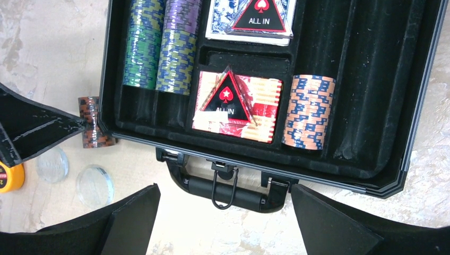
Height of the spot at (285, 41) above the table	0.03 m
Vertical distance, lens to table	0.27 m
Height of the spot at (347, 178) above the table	0.04 m
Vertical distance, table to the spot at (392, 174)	0.05 m
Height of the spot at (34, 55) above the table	0.00 m
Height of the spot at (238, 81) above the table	0.03 m
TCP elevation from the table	0.13 m
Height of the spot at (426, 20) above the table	0.04 m
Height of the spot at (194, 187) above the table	0.02 m
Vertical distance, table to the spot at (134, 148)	0.00 m
